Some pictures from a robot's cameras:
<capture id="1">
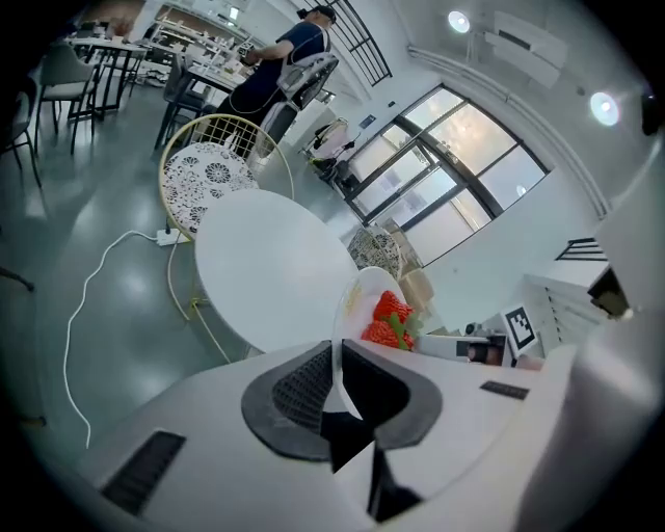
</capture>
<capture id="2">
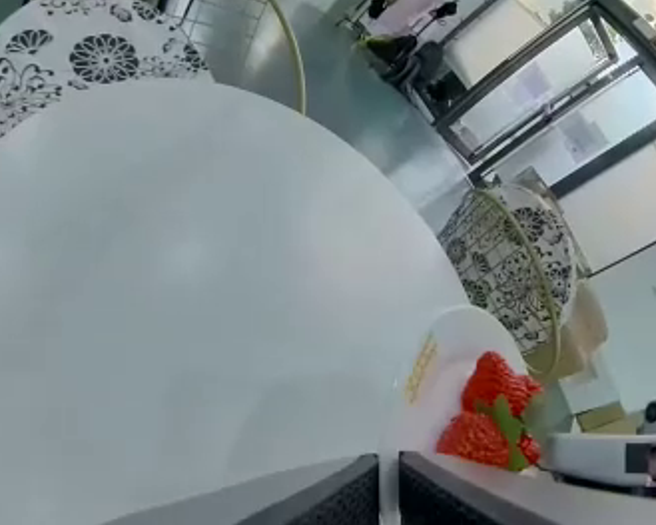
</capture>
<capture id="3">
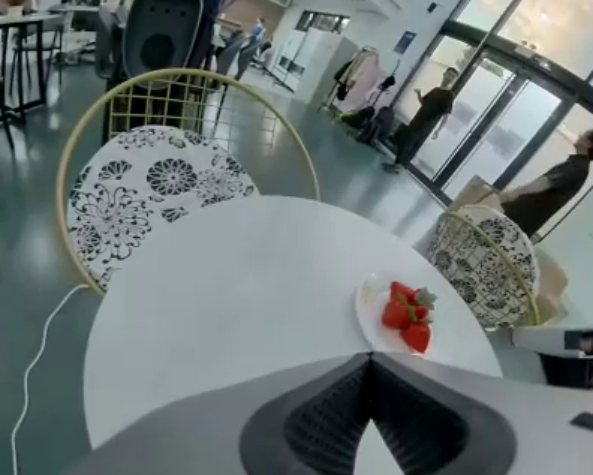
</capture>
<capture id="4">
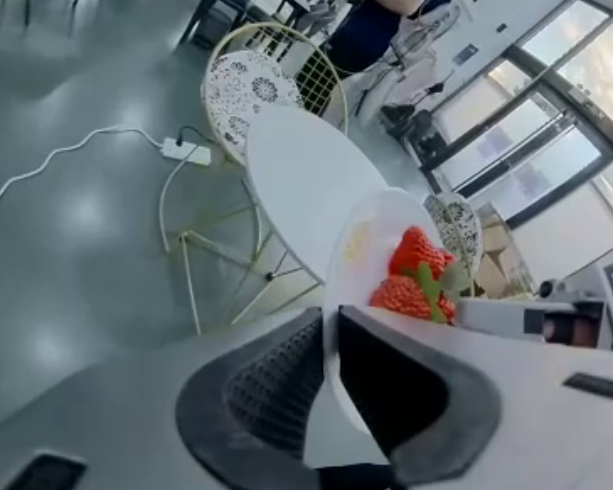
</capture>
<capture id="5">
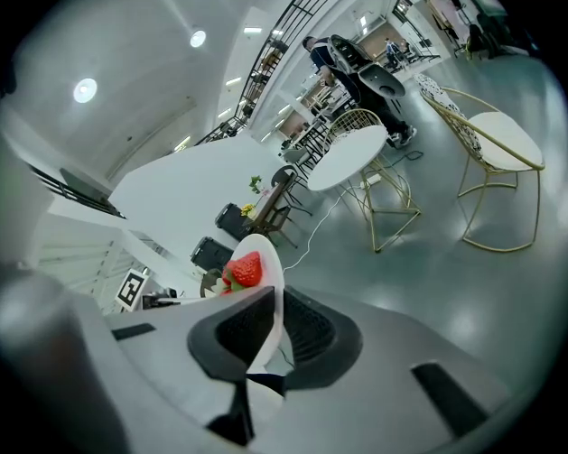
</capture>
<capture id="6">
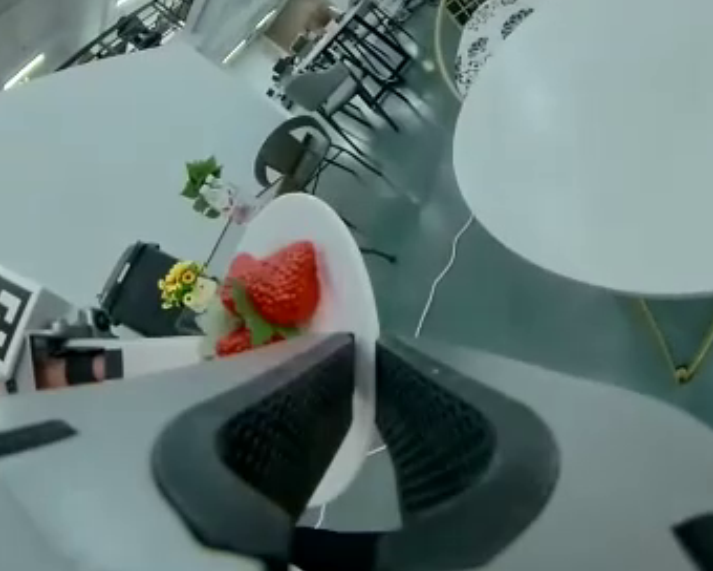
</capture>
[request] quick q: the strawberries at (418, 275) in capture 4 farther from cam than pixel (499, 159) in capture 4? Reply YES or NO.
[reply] NO
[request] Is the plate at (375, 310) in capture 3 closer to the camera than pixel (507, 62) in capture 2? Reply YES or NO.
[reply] YES
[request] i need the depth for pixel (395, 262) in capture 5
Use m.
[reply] 0.72 m
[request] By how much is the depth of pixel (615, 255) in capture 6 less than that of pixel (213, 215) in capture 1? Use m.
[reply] 0.06 m
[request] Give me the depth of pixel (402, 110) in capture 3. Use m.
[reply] 3.64 m
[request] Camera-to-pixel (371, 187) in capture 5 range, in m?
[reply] 1.25 m
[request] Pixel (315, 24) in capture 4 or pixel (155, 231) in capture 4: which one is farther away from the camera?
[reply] pixel (315, 24) in capture 4
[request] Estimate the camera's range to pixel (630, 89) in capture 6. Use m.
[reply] 0.20 m
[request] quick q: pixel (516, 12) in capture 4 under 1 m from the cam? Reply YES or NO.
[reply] NO
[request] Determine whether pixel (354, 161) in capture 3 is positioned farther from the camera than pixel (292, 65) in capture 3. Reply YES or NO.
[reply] NO
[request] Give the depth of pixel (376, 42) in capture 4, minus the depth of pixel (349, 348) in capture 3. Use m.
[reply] 0.71 m
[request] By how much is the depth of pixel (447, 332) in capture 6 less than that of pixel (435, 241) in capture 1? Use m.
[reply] 2.02 m
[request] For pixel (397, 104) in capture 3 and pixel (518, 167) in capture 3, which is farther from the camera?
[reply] pixel (397, 104) in capture 3
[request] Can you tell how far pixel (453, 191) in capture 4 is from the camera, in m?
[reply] 3.64 m
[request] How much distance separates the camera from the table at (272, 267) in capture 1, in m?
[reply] 0.31 m
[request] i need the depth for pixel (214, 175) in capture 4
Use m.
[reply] 1.15 m
